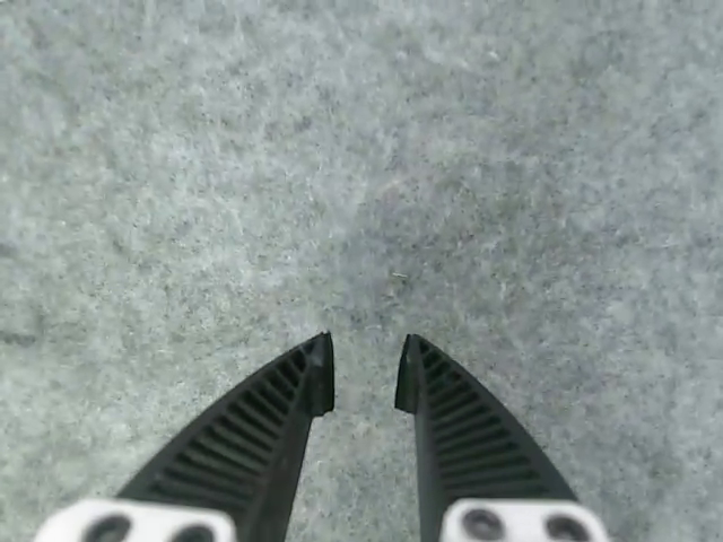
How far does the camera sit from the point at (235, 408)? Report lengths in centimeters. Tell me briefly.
10.0cm from the camera.
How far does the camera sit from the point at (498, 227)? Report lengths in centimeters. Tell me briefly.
15.6cm from the camera.
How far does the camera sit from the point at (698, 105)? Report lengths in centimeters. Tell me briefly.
15.2cm from the camera.
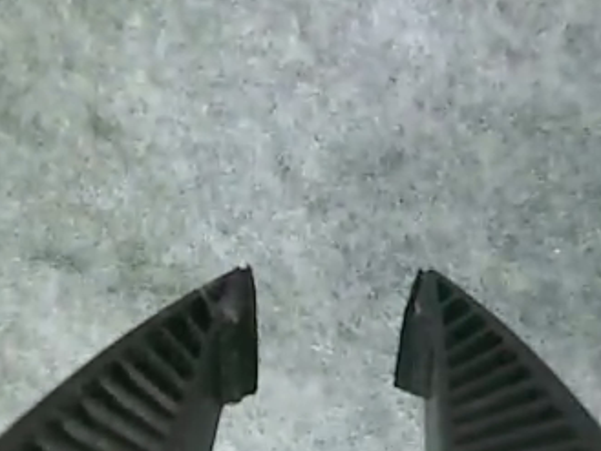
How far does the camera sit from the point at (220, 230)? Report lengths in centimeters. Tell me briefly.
16.7cm from the camera.
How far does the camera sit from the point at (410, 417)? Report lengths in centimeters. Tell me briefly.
16.4cm from the camera.
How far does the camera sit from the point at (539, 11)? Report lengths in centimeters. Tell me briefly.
15.6cm from the camera.
